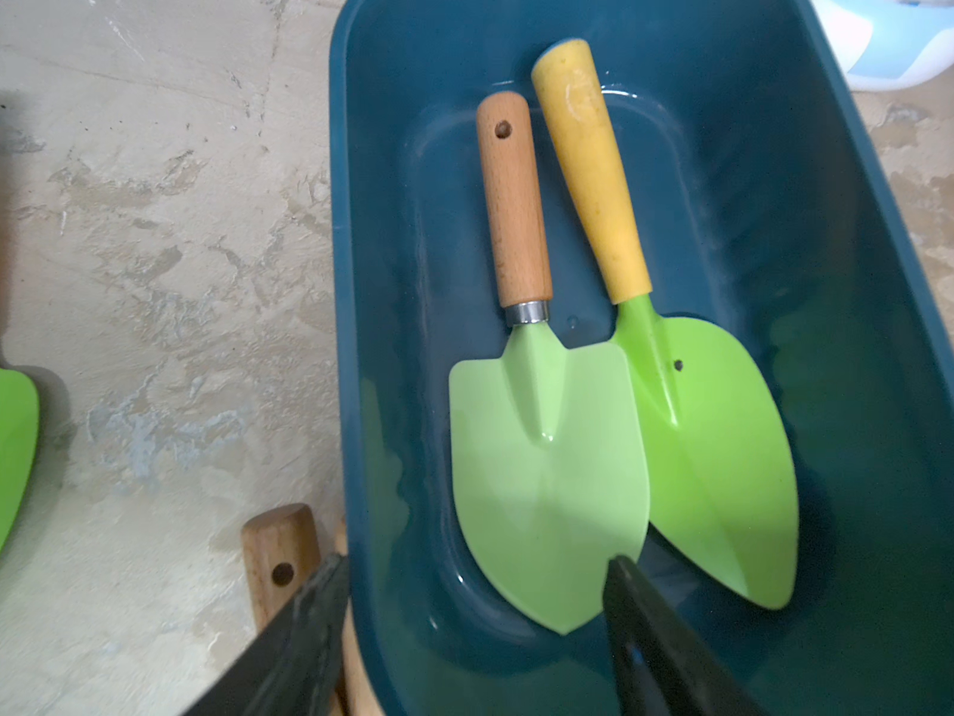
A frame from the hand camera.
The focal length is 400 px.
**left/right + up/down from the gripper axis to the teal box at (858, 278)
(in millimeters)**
117 to the right, 49 up

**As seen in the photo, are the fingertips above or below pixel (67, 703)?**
above

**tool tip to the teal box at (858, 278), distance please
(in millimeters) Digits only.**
140

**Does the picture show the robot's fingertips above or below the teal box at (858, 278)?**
below

